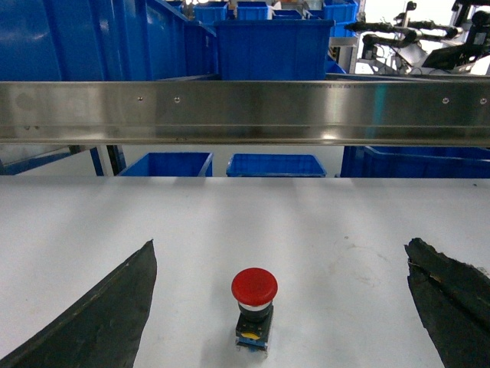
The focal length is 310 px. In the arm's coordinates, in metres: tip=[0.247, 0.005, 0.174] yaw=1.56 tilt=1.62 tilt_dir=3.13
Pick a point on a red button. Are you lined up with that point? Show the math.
Red button: at (254, 286)
Where the gripper would land if it went straight down: below the picture
Offset right in the picture: about -0.006 m
Offset up in the picture: about 0.114 m
Picture right, in the arm's axes = (cos(yaw), sin(yaw)) = (cos(1.56), sin(1.56)) = (0.011, 1.000)
Picture up, in the arm's axes = (-sin(yaw), cos(yaw)) = (-1.000, 0.011)
Move = offset right * picture right + offset up * picture up = -0.006 * (0.011, 1.000) + 0.114 * (-1.000, 0.011) = (-0.114, -0.005) m
Goal = tip + move = (0.247, 0.005) + (-0.114, -0.005) = (0.133, 0.000) m
Length of the move = sqrt((-0.114)^2 + (-0.005)^2) = 0.114 m
Lined up (within 0.02 m)? 0.114 >= 0.02, so no
